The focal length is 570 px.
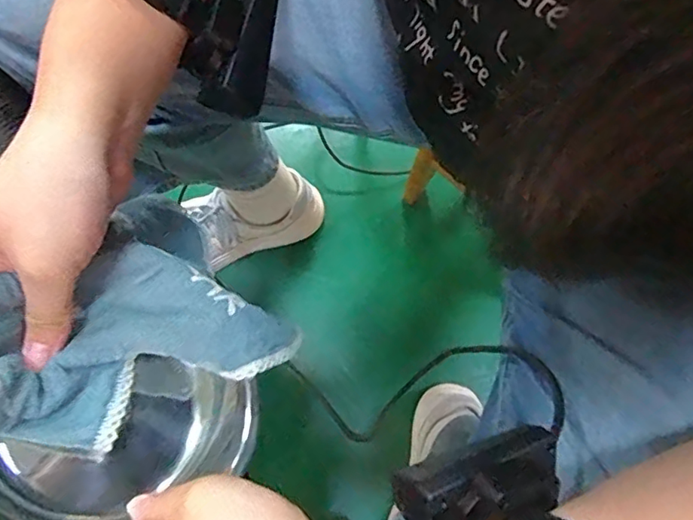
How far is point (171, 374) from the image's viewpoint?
31.1 centimetres

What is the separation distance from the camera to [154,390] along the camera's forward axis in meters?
0.306

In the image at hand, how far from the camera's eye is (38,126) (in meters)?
0.235

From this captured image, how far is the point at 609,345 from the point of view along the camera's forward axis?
1.114 feet

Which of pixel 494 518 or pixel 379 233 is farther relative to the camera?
pixel 379 233

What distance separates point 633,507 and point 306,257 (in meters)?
0.649

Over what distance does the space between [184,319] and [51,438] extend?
7.8cm

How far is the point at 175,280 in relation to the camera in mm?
284

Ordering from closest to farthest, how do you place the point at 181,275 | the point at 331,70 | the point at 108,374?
the point at 108,374, the point at 181,275, the point at 331,70

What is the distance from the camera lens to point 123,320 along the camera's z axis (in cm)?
26.6

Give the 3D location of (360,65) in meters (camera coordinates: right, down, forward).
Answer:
(0.010, -0.142, 0.418)

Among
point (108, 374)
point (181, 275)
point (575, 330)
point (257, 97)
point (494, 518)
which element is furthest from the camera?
point (575, 330)

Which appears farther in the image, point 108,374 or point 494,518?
point 108,374

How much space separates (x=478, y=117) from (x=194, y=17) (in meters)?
0.155

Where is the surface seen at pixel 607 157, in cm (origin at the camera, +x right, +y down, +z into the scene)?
(11.3, -4.4, 25.6)

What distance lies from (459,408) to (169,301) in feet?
1.600

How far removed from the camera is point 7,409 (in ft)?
0.744

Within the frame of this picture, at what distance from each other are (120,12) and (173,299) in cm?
13.8

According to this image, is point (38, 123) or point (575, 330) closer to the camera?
point (38, 123)

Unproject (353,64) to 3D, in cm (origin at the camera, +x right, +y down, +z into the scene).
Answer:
(0.5, -14.3, 41.7)

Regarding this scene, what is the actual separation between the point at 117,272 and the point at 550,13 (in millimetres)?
215

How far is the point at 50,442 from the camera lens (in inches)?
9.38

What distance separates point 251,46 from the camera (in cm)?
30.5
